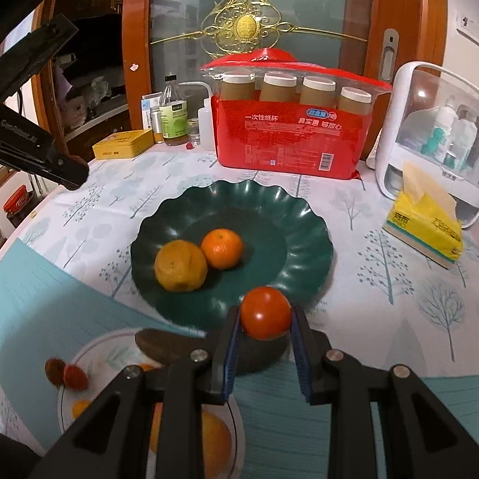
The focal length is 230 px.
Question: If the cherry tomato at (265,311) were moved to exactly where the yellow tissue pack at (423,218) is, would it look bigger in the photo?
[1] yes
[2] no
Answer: 2

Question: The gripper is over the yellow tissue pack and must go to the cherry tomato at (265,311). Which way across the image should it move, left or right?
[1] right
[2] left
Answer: 2

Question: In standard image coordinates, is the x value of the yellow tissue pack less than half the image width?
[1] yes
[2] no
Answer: 2

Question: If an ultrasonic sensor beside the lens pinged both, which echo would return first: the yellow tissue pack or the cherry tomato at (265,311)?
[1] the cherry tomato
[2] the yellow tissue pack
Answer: 1

